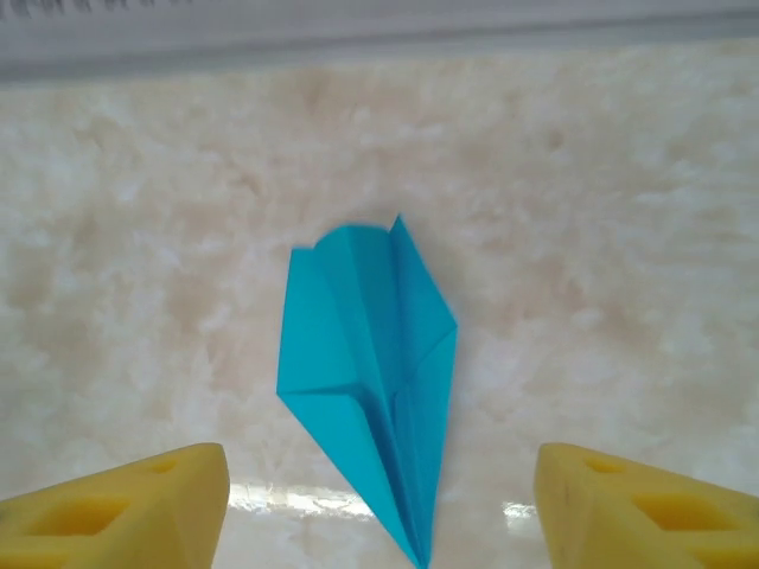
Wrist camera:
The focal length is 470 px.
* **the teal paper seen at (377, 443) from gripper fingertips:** 7 inches
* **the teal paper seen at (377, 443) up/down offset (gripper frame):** down: 5 inches
